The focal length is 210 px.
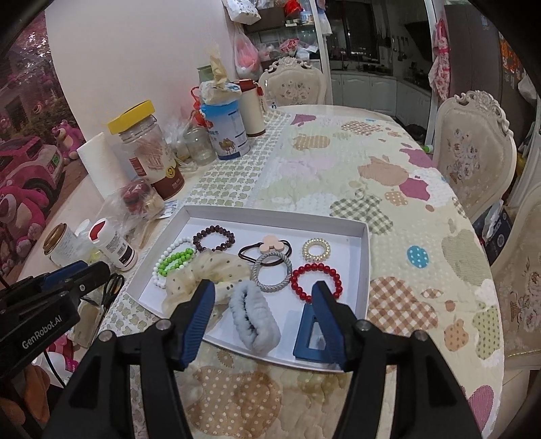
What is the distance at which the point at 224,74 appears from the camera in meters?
0.36

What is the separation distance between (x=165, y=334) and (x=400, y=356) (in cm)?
10.2

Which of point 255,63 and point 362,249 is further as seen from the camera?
point 255,63

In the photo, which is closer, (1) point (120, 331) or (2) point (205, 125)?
(1) point (120, 331)

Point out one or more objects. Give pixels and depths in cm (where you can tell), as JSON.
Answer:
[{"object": "pink charm", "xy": [266, 249], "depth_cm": 31.3}, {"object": "grey braided ring", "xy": [272, 272]}]

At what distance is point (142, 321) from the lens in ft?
0.89

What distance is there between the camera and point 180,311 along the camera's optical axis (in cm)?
9.3

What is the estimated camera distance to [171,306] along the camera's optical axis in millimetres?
248

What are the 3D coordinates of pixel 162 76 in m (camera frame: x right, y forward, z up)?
(-0.358, 0.534, 0.563)

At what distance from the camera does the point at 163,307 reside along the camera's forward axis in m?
0.25

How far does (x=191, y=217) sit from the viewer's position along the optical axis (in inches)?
16.26

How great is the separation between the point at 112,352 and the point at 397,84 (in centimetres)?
359.3

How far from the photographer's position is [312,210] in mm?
362

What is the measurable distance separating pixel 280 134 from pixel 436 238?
537 millimetres

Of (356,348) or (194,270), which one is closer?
(356,348)

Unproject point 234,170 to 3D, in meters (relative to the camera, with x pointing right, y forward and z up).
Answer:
(-0.068, 0.510, 0.154)

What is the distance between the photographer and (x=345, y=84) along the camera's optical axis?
233.4cm

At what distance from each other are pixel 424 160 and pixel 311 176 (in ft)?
1.11
